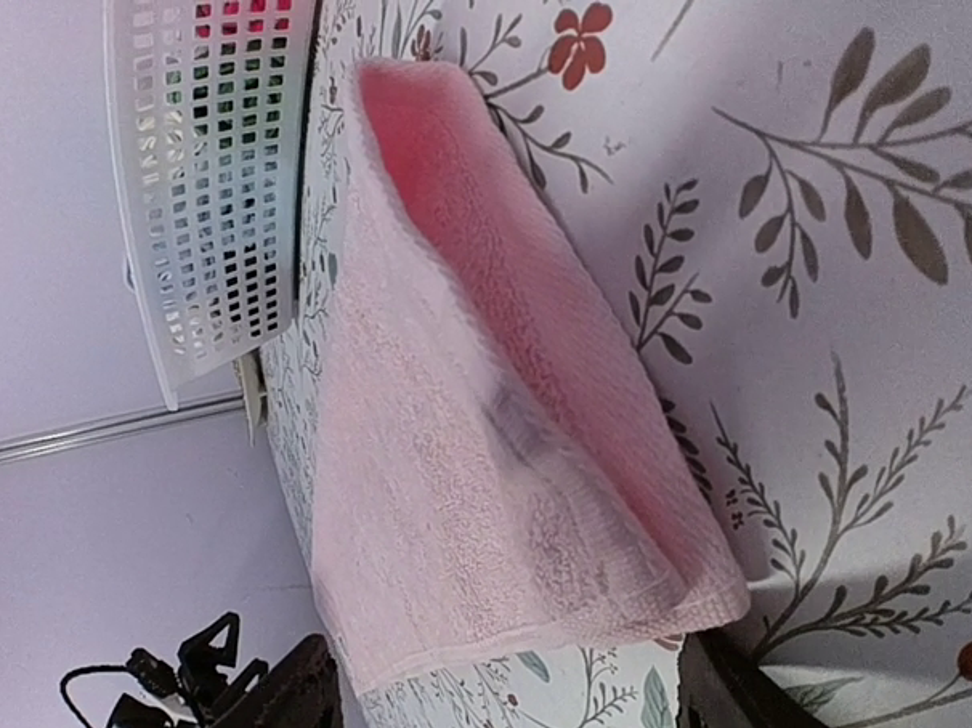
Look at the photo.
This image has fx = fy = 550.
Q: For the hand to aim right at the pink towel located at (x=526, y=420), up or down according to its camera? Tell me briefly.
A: Direction: up.
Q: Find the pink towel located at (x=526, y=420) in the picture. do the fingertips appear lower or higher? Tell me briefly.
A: In the picture, the fingertips appear lower than the pink towel located at (x=526, y=420).
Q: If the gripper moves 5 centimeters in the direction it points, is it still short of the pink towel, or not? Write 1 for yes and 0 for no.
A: 0
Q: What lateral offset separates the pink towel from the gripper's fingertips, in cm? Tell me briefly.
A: That's 0.3 centimeters right.
